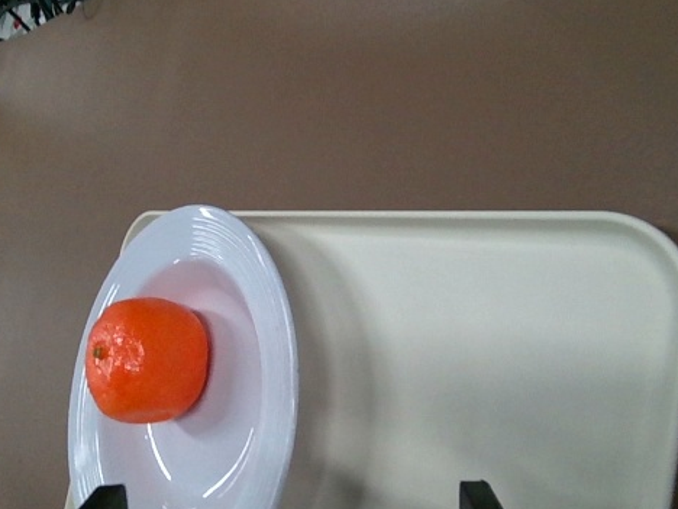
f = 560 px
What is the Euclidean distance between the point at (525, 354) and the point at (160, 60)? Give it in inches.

16 inches

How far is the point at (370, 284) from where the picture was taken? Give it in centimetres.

27 centimetres

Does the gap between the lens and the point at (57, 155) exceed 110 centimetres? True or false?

False

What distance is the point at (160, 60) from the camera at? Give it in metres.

0.49 metres

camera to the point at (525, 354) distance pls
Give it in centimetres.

21 centimetres

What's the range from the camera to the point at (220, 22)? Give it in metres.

0.43 metres

